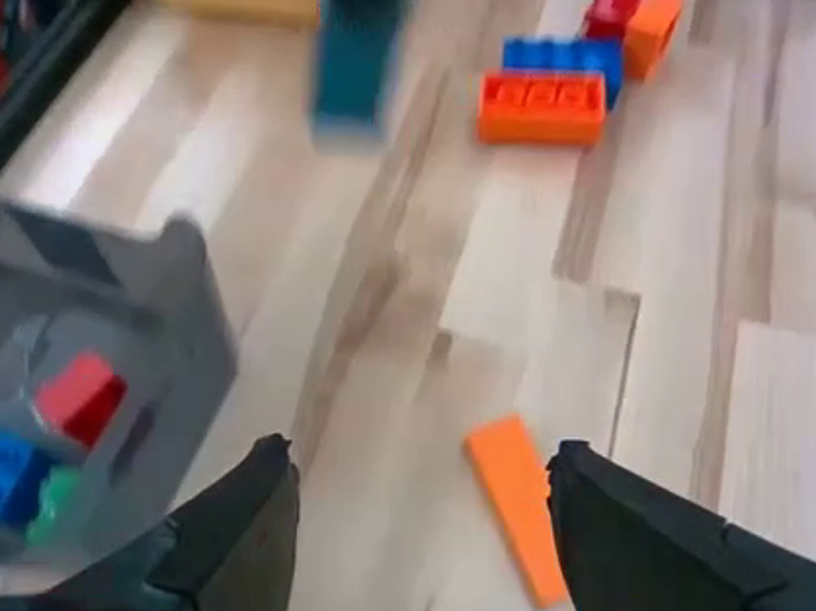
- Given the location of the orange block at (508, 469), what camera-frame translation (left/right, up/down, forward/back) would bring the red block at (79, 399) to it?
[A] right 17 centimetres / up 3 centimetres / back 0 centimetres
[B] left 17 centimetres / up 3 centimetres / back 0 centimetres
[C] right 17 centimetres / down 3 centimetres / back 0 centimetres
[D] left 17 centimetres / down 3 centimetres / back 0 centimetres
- [C]
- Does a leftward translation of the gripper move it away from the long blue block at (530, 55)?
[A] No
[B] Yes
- [B]
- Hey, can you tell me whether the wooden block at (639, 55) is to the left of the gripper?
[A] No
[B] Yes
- [A]
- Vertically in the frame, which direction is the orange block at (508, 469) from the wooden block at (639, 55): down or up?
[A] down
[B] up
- [A]
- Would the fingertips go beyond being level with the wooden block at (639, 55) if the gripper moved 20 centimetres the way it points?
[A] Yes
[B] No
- [B]
